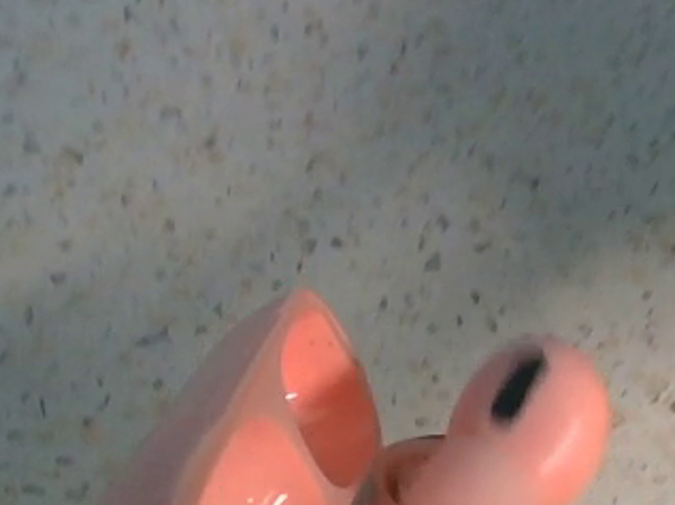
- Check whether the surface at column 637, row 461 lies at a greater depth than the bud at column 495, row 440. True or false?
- true
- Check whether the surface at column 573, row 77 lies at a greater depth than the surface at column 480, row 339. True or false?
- true
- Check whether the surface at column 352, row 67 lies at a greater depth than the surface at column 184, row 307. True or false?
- true
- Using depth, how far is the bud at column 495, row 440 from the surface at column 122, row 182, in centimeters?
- 13 centimetres
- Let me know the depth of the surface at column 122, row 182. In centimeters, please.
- 18 centimetres
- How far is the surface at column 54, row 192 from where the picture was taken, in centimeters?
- 18 centimetres
